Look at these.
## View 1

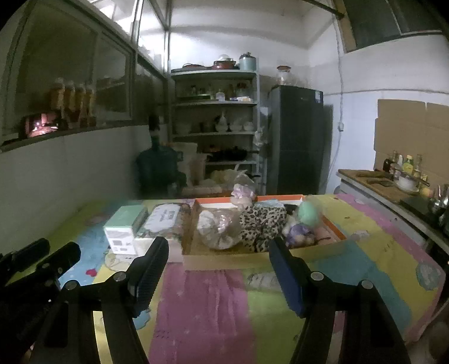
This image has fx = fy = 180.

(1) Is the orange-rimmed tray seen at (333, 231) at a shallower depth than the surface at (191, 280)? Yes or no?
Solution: No
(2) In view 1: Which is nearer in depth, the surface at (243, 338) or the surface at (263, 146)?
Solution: The surface at (243, 338)
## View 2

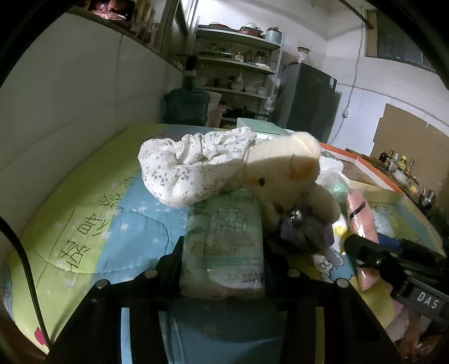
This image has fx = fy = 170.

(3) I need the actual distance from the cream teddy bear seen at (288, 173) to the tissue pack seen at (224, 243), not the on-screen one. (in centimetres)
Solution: About 6.2 centimetres
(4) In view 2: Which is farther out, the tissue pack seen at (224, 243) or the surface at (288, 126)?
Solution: The surface at (288, 126)
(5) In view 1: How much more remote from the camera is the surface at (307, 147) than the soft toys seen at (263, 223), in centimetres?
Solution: About 163.1 centimetres
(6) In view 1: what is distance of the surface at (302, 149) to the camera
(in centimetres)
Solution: About 193.9 centimetres
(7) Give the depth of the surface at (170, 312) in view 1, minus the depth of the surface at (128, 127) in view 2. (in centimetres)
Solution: -22.7 centimetres
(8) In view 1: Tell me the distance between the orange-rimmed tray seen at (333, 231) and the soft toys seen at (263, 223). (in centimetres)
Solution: About 16.1 centimetres
